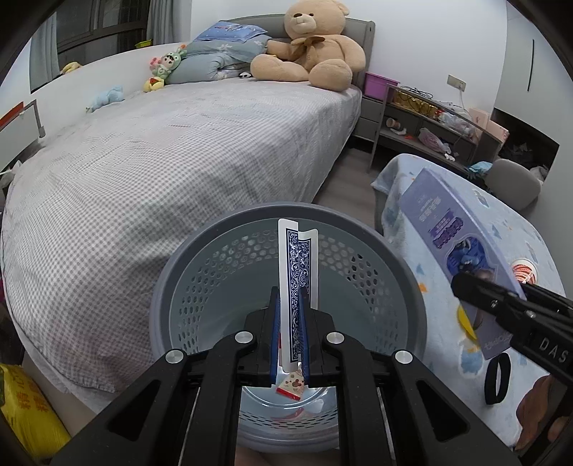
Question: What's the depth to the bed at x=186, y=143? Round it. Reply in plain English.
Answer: Somewhere near 29cm.

